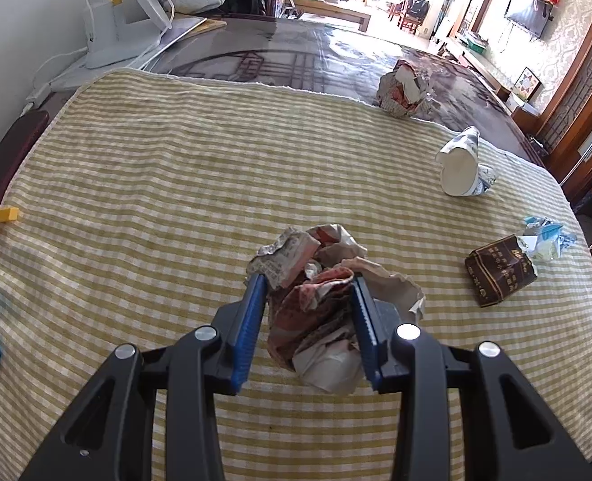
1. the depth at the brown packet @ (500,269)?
176mm
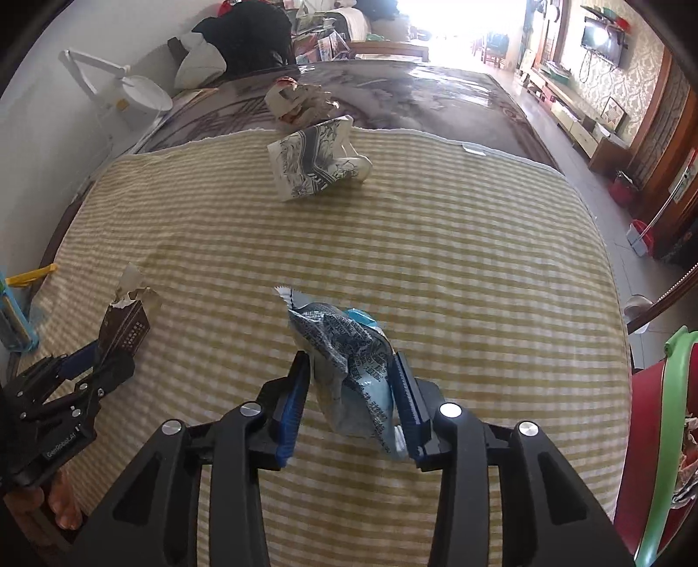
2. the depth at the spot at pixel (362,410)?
103mm
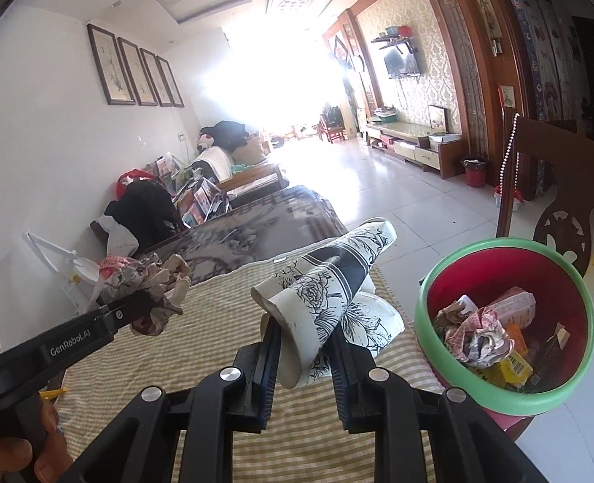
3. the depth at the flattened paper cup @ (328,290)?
109mm
